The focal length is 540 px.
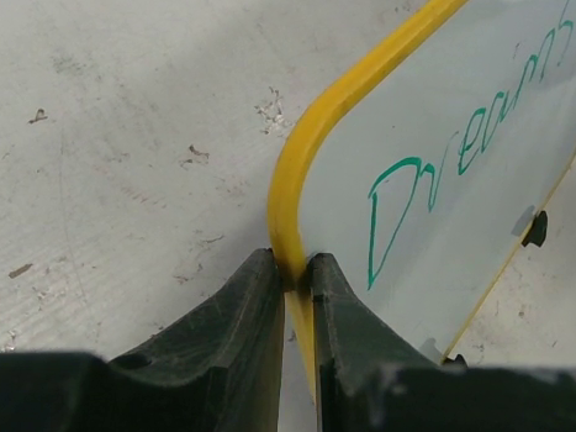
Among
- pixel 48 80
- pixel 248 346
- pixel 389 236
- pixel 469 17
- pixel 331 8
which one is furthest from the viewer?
pixel 331 8

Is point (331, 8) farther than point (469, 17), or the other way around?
point (331, 8)

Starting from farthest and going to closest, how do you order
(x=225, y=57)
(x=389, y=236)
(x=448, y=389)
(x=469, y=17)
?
1. (x=225, y=57)
2. (x=389, y=236)
3. (x=469, y=17)
4. (x=448, y=389)

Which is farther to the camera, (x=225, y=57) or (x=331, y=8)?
(x=331, y=8)

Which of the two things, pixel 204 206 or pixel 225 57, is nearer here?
pixel 204 206

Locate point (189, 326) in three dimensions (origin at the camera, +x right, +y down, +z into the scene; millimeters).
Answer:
(-17, 19, 92)

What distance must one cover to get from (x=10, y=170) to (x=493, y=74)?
0.262 m

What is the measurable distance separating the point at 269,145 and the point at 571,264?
30.6 cm

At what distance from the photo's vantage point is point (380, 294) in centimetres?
21.1

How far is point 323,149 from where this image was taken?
5.20 inches

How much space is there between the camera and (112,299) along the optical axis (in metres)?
0.314

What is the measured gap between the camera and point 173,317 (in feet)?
1.067

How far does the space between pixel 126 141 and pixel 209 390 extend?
11.82 inches

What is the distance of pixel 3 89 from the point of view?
31.8cm

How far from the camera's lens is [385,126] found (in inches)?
5.97

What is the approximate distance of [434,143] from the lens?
0.613ft

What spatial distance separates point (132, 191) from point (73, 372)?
310mm

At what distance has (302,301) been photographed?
0.466 feet

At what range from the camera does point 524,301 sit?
0.444 metres

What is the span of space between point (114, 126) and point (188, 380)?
306 millimetres

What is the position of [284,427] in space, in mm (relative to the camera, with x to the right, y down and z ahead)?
(-2, 129, 330)

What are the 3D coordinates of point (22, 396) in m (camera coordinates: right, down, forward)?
(-0.016, 0.011, 0.034)

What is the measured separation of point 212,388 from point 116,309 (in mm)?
268
